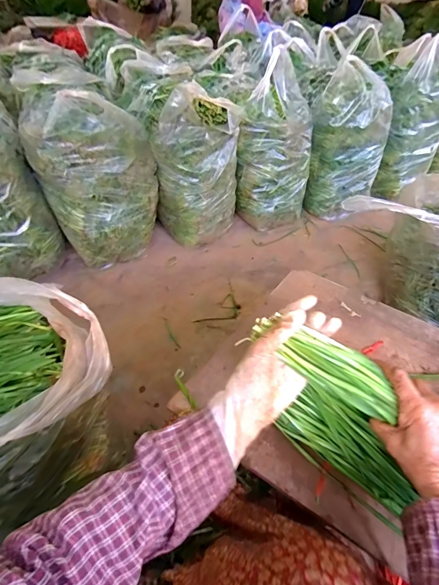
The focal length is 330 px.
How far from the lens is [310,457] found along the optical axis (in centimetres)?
43.0

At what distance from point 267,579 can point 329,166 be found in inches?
54.54

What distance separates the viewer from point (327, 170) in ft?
4.526

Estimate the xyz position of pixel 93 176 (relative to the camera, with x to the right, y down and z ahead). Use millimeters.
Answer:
(-379, -350, 1073)

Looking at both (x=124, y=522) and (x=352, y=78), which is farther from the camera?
(x=352, y=78)

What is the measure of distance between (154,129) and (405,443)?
3.548 feet

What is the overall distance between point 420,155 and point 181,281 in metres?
1.199

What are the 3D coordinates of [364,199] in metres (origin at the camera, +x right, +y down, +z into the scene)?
(0.425, -0.268, 0.956)

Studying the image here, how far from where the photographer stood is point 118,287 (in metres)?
1.203

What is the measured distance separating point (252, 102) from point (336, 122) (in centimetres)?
34.7

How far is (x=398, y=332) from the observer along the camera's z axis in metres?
0.602

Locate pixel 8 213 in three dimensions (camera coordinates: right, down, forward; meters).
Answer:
(-0.612, -0.225, 1.043)

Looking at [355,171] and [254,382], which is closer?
[254,382]

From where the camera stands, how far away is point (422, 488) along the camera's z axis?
0.282 m

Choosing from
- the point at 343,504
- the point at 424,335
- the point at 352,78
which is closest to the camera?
the point at 343,504

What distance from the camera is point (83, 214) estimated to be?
3.645 feet

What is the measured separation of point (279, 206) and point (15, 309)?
1034mm

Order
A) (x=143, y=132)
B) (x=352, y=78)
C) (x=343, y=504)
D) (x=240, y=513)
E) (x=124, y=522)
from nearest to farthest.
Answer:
(x=124, y=522) < (x=343, y=504) < (x=240, y=513) < (x=143, y=132) < (x=352, y=78)

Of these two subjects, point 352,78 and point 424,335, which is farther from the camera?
point 352,78

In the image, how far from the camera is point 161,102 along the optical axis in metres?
1.078

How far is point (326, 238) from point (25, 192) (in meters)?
1.099

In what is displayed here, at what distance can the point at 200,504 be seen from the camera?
12.11 inches

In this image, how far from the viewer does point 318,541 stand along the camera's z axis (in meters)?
0.340
